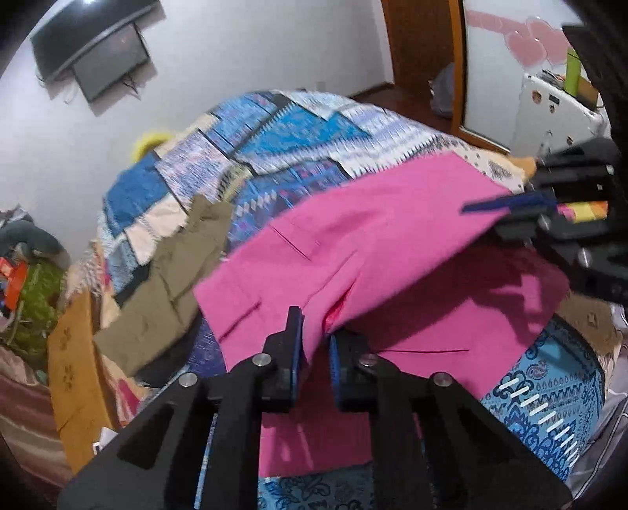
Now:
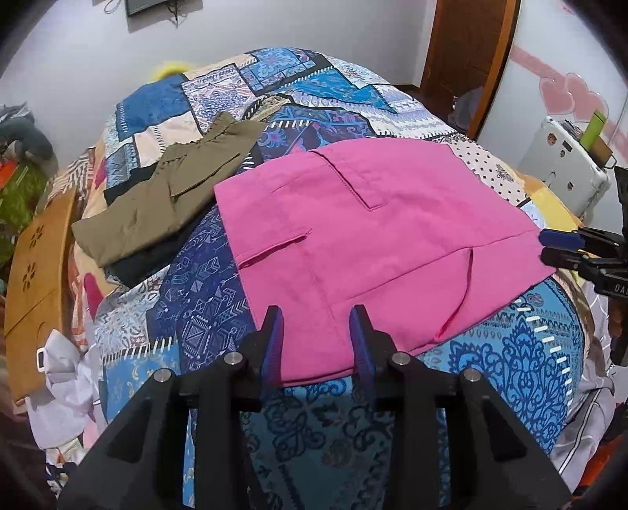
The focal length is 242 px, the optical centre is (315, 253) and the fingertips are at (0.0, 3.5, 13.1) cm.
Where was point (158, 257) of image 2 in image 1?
[175, 359]
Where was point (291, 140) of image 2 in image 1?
[261, 224]
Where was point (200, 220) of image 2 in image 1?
[201, 320]
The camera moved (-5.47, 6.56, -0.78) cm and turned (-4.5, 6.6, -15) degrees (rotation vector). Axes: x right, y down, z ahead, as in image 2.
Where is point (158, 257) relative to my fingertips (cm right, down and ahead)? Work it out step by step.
Same point in image 1: (175, 359)
Lens distortion: too large to triangulate
Depth ~ 26.9 cm
Right of the camera ~ -20.6 cm
Down from the camera ~ 0.5 cm
From the fingertips = (right, down, depth) - fingertips = (-20.6, 0.5, 26.9) - (0.0, 3.5, 13.1) = (-20.6, -3.0, 13.8) cm
Between the fingers? no
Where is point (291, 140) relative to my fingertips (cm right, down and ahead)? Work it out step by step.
Same point in image 1: (261, 224)
Lens distortion: small
Without the rotation = (261, 224) rotated by (4.5, -6.6, 15) degrees = (243, 186)
Parallax in x = 243 - 291 = -48 px
Pixels from centre = 243 - 315 = -72 px
Depth = (focal length * move right - pixels from centre * move ahead) / parallax = (242 * (-5.47) - (-72) * (-0.78)) / (-48) = (-1323.74 - 56.16) / (-48) = -1379.9 / (-48) = 28.7 cm
Right of the camera ~ -3.2 cm
Down from the camera ~ -14.5 cm
From the fingertips = (right, down, depth) - fingertips = (-3.2, -14.5, 28.7) - (0.0, 3.5, 13.1) = (-3.2, -18.0, 15.6) cm
Between the fingers? no
